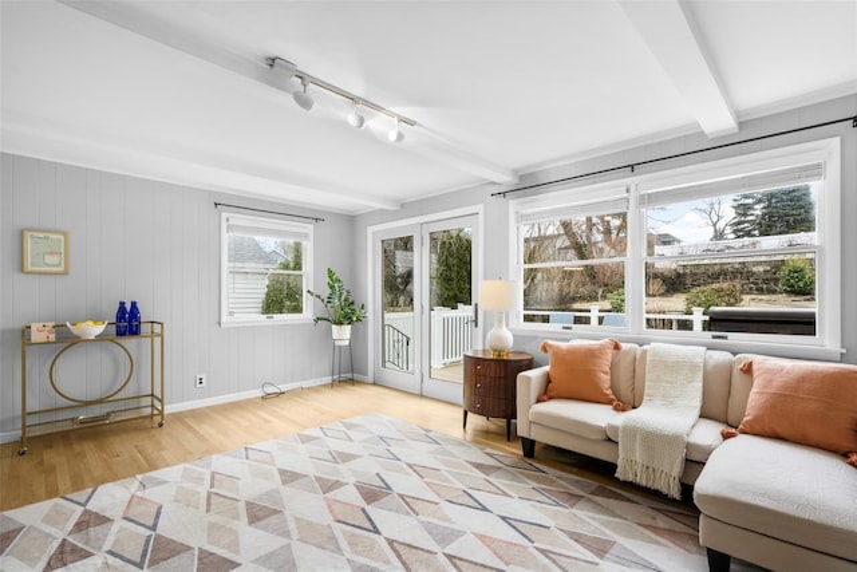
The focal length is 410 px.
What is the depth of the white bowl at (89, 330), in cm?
344.4
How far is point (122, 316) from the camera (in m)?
3.746
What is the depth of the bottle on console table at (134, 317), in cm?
381.6
